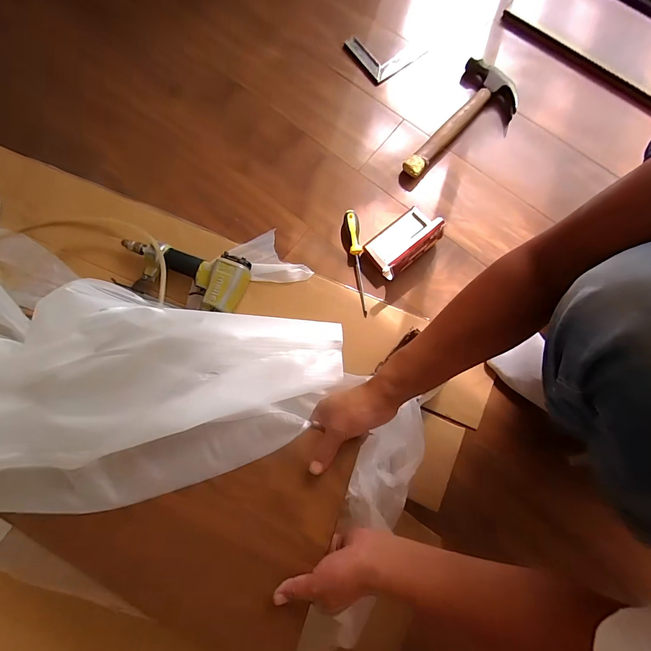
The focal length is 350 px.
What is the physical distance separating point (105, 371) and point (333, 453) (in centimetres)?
36.0

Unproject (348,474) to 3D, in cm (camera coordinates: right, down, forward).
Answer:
(2.9, 19.0, 45.9)

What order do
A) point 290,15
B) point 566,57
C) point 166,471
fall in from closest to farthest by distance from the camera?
point 166,471 < point 566,57 < point 290,15

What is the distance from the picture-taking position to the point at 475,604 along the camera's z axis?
1.178 feet

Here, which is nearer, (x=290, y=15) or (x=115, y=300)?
(x=115, y=300)

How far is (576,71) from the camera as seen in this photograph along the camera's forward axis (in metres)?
0.646

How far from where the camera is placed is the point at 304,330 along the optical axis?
54.7 centimetres

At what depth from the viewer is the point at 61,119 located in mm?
765

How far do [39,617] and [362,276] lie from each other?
78.7 cm

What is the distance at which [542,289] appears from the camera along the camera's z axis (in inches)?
14.88

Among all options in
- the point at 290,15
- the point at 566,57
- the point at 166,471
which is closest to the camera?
the point at 166,471

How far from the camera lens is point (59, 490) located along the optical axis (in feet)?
1.736

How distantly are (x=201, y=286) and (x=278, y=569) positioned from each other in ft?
1.509

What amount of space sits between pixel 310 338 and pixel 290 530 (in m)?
0.252

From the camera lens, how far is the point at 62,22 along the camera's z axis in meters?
0.726

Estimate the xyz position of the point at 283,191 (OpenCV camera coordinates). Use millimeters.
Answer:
(-84, -272, 700)

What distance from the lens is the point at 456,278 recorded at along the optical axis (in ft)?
2.158

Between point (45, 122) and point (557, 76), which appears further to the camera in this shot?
point (45, 122)

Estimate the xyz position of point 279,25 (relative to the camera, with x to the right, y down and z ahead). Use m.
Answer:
(-0.099, -0.650, 0.731)

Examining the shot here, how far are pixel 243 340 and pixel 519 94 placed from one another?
2.344ft

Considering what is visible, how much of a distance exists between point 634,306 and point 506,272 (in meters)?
0.166

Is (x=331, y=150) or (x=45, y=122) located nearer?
(x=331, y=150)

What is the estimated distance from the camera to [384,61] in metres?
0.691
